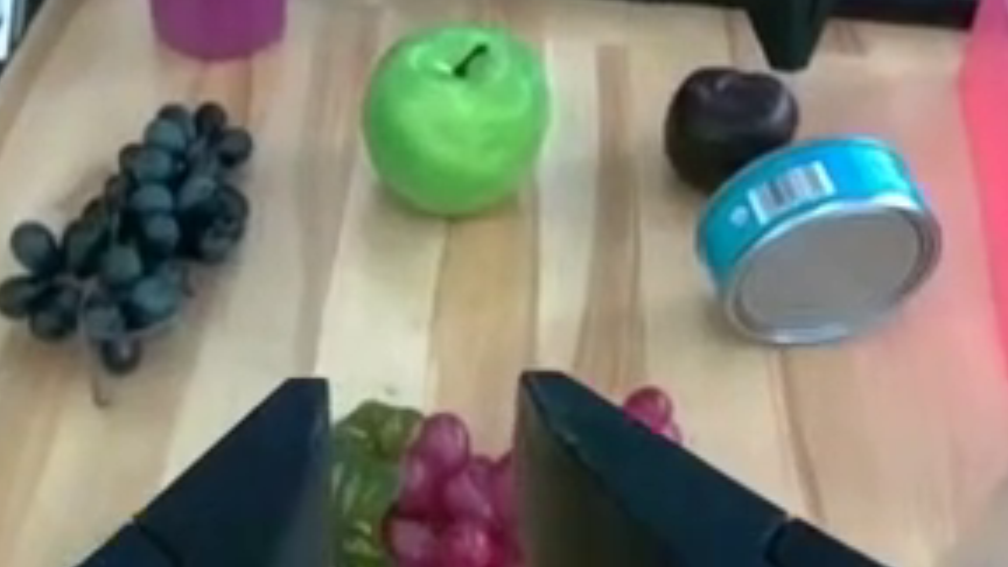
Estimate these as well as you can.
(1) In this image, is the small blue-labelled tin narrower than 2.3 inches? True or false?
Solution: False
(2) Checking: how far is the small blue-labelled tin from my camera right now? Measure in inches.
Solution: 16.3 inches
